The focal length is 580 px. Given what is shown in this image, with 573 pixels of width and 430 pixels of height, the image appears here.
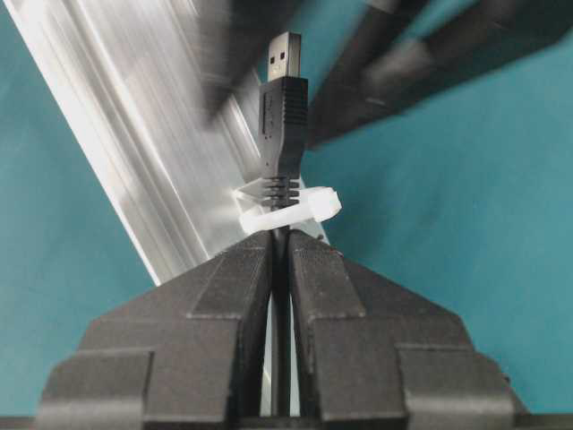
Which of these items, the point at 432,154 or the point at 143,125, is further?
the point at 432,154

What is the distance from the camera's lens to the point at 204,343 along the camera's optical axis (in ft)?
0.28

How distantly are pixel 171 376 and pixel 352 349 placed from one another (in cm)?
2.6

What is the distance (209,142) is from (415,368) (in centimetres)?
12.1

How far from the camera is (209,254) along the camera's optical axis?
0.19 meters

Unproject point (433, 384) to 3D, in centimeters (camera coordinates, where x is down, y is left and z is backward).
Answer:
(2.2, -2.0, -7.9)

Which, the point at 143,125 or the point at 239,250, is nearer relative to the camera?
the point at 239,250

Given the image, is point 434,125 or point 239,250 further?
point 434,125

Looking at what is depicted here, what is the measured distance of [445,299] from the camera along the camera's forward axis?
0.859ft

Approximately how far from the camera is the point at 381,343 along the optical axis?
85 mm

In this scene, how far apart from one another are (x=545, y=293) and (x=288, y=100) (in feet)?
0.66

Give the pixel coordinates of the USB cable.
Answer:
(282, 116)

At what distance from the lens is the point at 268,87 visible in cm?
14.0

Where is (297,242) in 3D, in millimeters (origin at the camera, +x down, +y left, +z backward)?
(5, -4, -141)

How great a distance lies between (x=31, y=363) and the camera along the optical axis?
207mm

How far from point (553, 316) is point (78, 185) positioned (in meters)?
0.23

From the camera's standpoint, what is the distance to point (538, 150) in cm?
26.7

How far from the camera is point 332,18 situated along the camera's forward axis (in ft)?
0.75
